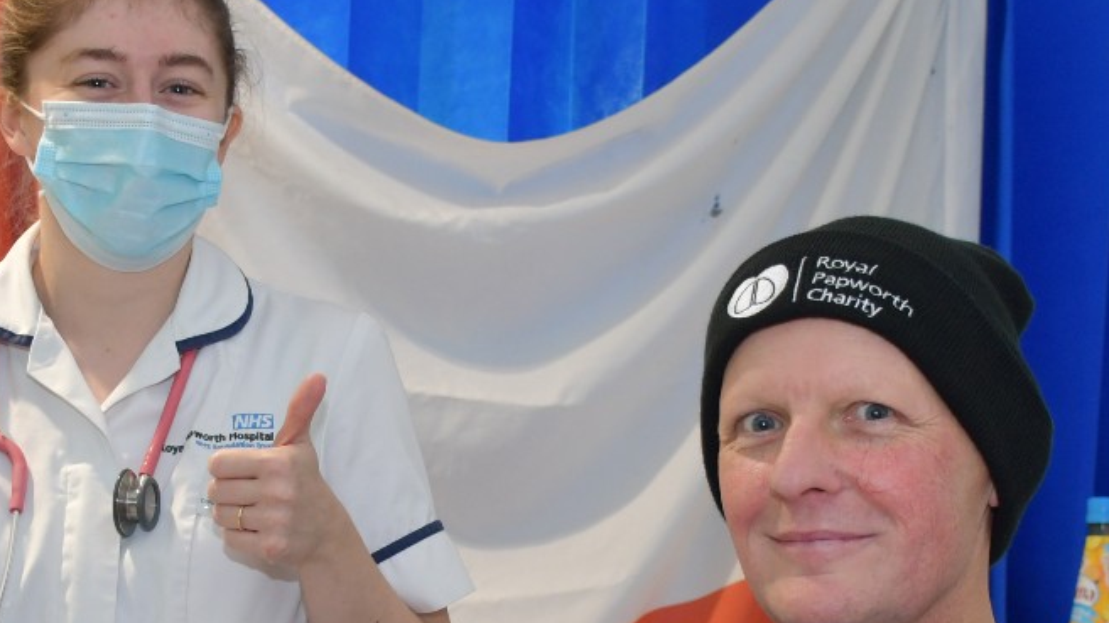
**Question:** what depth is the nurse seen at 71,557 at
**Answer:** 2092mm

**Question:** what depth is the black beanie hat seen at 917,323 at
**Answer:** 1680mm

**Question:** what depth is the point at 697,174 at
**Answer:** 2563mm

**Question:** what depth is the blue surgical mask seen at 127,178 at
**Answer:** 2084mm

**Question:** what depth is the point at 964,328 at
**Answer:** 1684mm

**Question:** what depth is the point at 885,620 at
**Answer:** 1664mm

